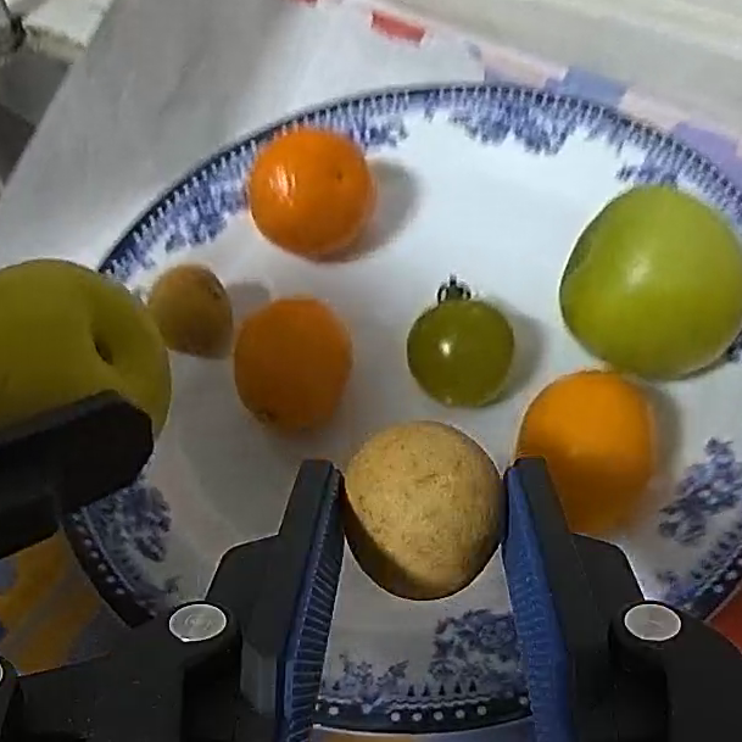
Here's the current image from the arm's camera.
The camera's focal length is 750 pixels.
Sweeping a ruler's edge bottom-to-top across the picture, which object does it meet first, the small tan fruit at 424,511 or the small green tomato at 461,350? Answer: the small tan fruit
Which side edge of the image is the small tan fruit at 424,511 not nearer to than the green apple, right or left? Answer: right
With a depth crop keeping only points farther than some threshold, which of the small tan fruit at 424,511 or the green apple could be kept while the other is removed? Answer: the green apple
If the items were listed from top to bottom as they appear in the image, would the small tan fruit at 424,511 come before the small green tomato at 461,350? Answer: no
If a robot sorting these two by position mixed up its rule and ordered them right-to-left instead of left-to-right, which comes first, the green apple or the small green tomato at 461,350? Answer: the green apple
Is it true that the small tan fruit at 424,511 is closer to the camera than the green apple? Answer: yes
